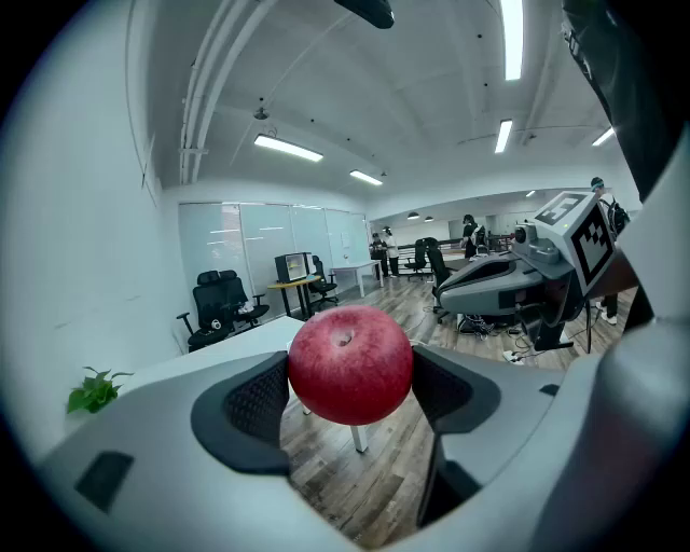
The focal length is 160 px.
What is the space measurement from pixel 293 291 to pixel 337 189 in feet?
10.305

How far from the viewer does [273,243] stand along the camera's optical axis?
9.772 feet

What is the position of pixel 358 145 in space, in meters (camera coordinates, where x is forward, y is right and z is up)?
(3.207, 0.271, 2.990)

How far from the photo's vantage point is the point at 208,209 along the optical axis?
2.043m

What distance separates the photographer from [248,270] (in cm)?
261.4

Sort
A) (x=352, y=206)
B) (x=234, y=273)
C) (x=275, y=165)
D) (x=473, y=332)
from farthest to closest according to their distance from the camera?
1. (x=352, y=206)
2. (x=275, y=165)
3. (x=234, y=273)
4. (x=473, y=332)

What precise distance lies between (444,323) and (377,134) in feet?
12.731

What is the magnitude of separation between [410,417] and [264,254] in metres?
3.098

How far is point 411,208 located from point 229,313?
195.02 inches

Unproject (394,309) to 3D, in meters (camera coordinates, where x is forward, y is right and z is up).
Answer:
(2.573, 0.775, -0.606)

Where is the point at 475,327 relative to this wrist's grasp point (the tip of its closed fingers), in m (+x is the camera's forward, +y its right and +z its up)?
(1.311, 1.369, -0.525)

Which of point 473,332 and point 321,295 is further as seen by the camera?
point 321,295

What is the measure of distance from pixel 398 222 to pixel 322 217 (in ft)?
10.697

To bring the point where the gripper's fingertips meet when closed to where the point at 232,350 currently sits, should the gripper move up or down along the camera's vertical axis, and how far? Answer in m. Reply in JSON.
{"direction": "down", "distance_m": 0.285}

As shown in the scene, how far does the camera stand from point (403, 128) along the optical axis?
8.853 ft

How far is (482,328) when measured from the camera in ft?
4.509

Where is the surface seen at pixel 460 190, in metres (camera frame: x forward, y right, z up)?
(3.470, 2.980, 2.171)

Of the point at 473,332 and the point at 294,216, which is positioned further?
the point at 294,216

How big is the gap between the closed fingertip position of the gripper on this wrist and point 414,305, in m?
2.776

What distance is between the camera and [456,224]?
18.137 feet

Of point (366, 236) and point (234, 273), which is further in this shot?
point (366, 236)

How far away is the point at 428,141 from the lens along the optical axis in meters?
3.053

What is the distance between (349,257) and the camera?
4633 mm

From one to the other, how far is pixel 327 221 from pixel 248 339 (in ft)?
12.196

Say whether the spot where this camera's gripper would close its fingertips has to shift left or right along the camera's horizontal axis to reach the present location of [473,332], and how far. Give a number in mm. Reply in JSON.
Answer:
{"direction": "right", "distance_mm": 1383}

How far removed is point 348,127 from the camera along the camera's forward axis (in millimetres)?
2610

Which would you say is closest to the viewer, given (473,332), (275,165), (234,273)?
(473,332)
